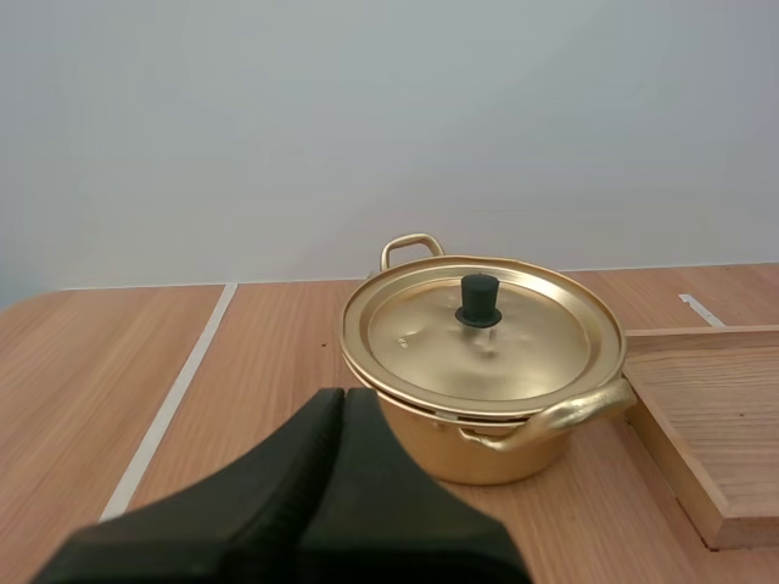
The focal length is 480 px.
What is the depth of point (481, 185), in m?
0.454
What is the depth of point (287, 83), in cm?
40.1
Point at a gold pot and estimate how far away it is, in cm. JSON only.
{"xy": [488, 355], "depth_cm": 25.7}
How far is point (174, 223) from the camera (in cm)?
46.0
